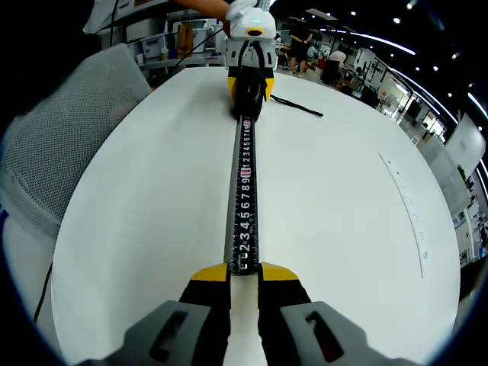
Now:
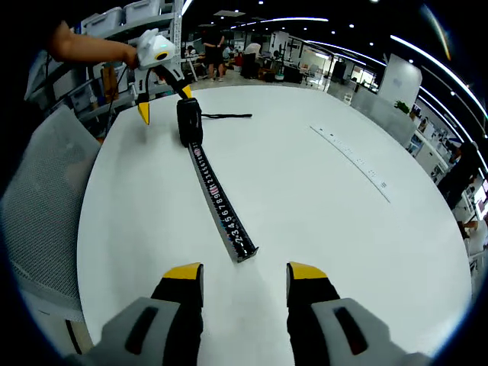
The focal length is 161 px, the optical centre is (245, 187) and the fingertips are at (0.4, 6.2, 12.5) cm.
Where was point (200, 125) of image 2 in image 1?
[260, 99]
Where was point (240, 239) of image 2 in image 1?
[247, 247]
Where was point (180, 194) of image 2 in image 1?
[205, 165]
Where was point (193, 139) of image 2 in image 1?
[248, 112]
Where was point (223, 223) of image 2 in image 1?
[237, 218]
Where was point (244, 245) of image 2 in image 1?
[248, 257]
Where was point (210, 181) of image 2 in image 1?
[246, 161]
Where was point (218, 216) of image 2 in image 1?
[235, 206]
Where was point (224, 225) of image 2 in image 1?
[236, 221]
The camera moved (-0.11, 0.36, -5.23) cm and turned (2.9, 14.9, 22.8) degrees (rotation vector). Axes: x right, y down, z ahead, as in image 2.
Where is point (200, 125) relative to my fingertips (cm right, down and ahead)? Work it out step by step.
Match in image 1: (260, 99)
Lens distortion: too large to triangulate
Depth ≈ 28.8 cm
Right of the camera ≈ -8.8 cm
Down from the camera ≈ -12.1 cm
Offset = (right, down, depth) - fingertips = (-8.8, -12.1, 28.8) - (0.4, 6.2, 12.5) = (-9.2, -18.3, 16.3) cm
Between the fingers? no
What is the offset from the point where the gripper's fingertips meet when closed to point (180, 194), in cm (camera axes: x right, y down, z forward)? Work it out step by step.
Match in image 1: (205, 165)
Lens distortion: too large to triangulate
Depth ≈ 23.0 cm
Right of the camera ≈ -9.9 cm
Down from the camera ≈ 1.0 cm
Offset = (right, down, depth) - fingertips = (-9.9, 1.0, 23.0) - (0.4, 6.2, 12.5) = (-10.3, -5.2, 10.5) cm
Between the fingers? no
